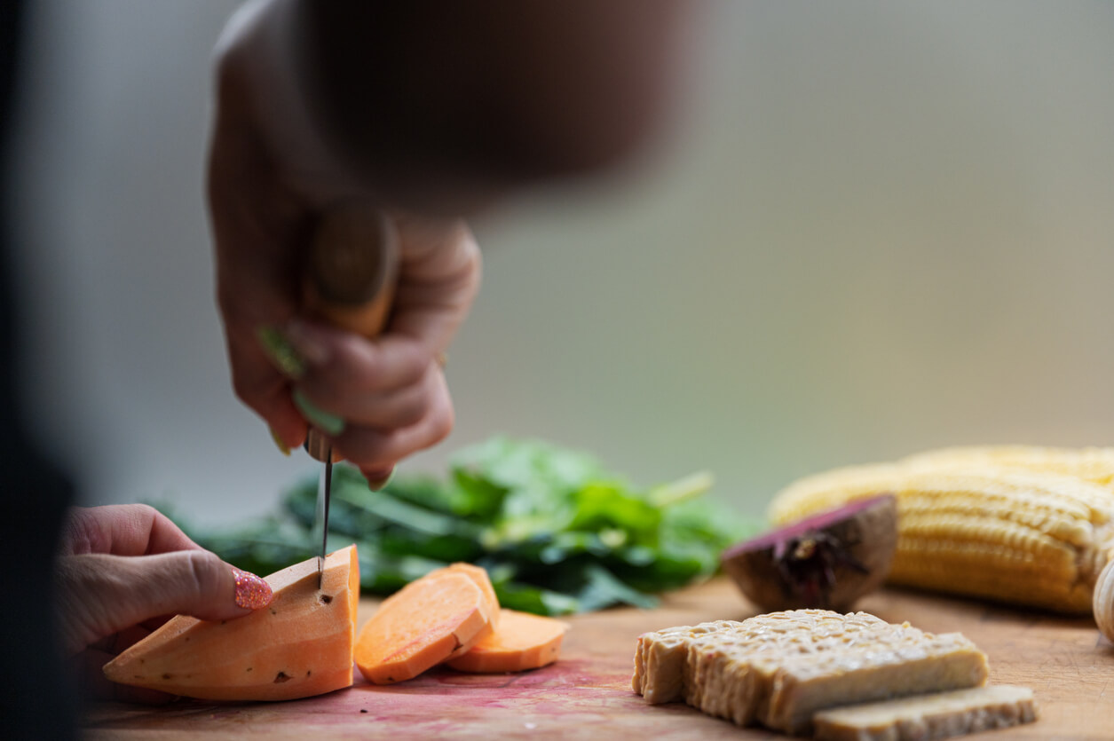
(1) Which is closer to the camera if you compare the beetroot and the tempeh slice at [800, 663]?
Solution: Of the beetroot and the tempeh slice at [800, 663], the camera is closer to the tempeh slice.
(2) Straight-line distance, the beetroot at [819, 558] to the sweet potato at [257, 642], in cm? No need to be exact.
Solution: The real-world distance between the beetroot at [819, 558] and the sweet potato at [257, 642] is approximately 26 cm.
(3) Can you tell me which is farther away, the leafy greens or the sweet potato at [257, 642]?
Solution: From the camera's viewpoint, the farther of the leafy greens and the sweet potato at [257, 642] is the leafy greens.
